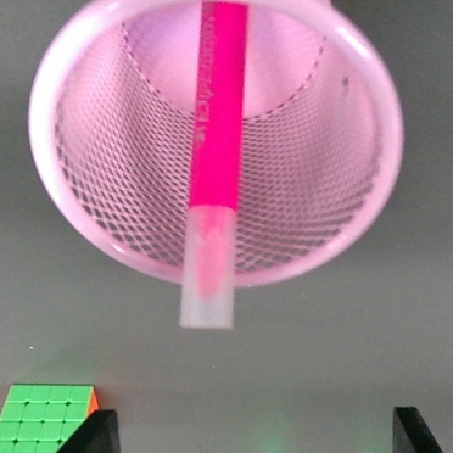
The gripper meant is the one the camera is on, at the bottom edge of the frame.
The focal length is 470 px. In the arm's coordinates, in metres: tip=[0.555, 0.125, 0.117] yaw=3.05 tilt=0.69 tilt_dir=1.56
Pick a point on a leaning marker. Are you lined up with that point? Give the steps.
Leaning marker: pixel (217, 122)
Where the gripper would land, going straight down: (251, 213)
Gap right in the picture ≈ -0.005 m
Gap up in the picture ≈ 0.094 m
Picture right, in the arm's axes = (cos(yaw), sin(yaw)) = (cos(3.05), sin(3.05)) = (-0.996, 0.091)
Picture up, in the arm's axes = (-sin(yaw), cos(yaw)) = (-0.091, -0.996)
Move = gap right * picture right + gap up * picture up = -0.005 * (-0.996, 0.091) + 0.094 * (-0.091, -0.996) = (-0.004, -0.094) m
Target = tip + move = (0.555, 0.125) + (-0.004, -0.094) = (0.551, 0.031) m
Length of the move = sqrt((-0.004)^2 + (-0.094)^2) = 0.094 m
Lined up (within 0.02 m)? 0.094 >= 0.02, so no
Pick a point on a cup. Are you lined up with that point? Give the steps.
Cup: pixel (89, 196)
Where the gripper would land, going straight down: (251, 213)
Gap right in the picture ≈ -0.041 m
Gap up in the picture ≈ 0.083 m
Picture right, in the arm's axes = (cos(yaw), sin(yaw)) = (cos(3.05), sin(3.05)) = (-0.996, 0.091)
Picture up, in the arm's axes = (-sin(yaw), cos(yaw)) = (-0.091, -0.996)
Move = gap right * picture right + gap up * picture up = -0.041 * (-0.996, 0.091) + 0.083 * (-0.091, -0.996) = (0.033, -0.086) m
Target = tip + move = (0.555, 0.125) + (0.033, -0.086) = (0.588, 0.039) m
Length of the move = sqrt(0.033^2 + (-0.086)^2) = 0.092 m
Lined up (within 0.02 m)? 0.092 >= 0.02, so no
